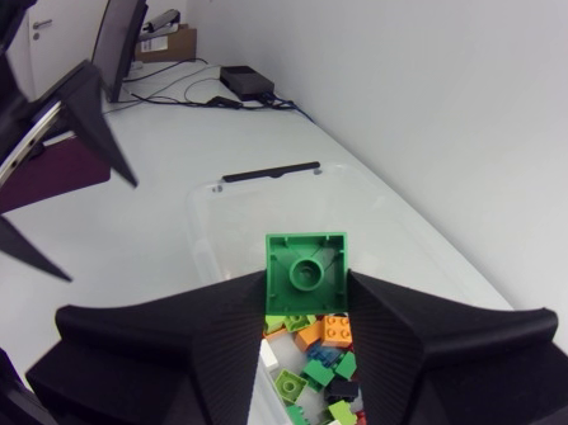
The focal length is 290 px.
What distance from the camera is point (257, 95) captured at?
34.92 inches

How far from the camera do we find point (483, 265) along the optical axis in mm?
456

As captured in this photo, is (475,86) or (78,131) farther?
(475,86)

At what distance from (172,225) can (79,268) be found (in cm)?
17.6

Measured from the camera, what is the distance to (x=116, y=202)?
1.561 feet

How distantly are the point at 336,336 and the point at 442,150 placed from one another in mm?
405

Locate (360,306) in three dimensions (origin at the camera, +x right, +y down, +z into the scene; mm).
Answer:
(24, 30, 86)

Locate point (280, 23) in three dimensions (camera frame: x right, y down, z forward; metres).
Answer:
(-0.027, -0.651, 0.846)

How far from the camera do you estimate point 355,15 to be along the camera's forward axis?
56.4 centimetres

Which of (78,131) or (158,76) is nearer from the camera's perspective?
(78,131)

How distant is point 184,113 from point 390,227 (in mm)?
704

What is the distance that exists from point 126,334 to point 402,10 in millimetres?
655

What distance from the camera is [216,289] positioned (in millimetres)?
77

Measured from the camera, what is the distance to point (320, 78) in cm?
74.8

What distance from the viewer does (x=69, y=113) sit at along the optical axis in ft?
0.451

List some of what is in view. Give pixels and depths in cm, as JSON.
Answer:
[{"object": "green brick", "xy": [306, 273], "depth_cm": 10.6}, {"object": "container", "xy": [211, 211], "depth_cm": 27.5}]

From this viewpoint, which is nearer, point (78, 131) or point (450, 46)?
point (78, 131)

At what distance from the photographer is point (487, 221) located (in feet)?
1.424
